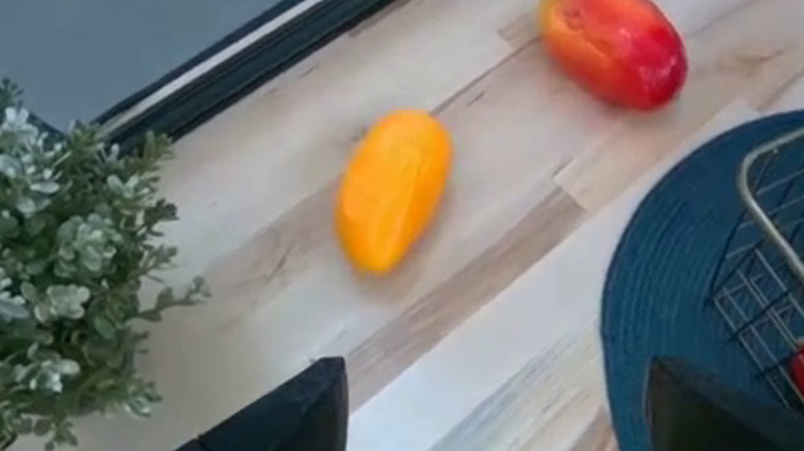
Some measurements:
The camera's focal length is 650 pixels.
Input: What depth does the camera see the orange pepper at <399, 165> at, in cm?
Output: approx. 38.3 cm
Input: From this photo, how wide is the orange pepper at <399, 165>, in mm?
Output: approx. 58 mm
